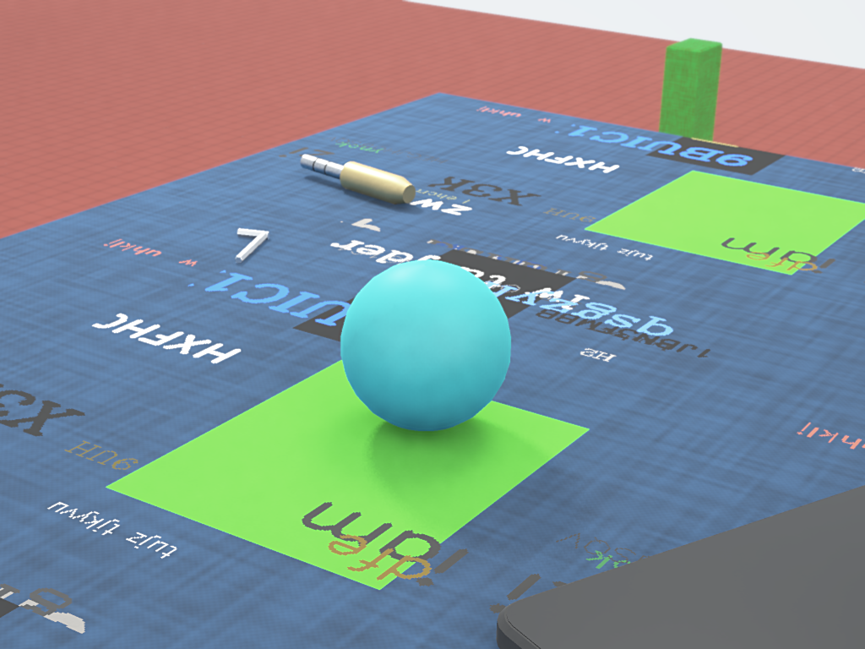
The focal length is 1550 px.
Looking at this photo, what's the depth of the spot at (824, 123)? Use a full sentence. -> The camera is separated from the spot at (824, 123) by 4281 millimetres.
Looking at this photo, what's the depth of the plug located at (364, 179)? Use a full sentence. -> The camera is separated from the plug located at (364, 179) by 665 millimetres.
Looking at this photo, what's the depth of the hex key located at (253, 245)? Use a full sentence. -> The camera is separated from the hex key located at (253, 245) by 598 millimetres.
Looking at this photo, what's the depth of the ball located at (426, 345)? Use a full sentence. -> The camera is separated from the ball located at (426, 345) by 427 millimetres.
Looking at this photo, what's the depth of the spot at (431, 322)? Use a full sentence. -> The camera is separated from the spot at (431, 322) by 428 millimetres.
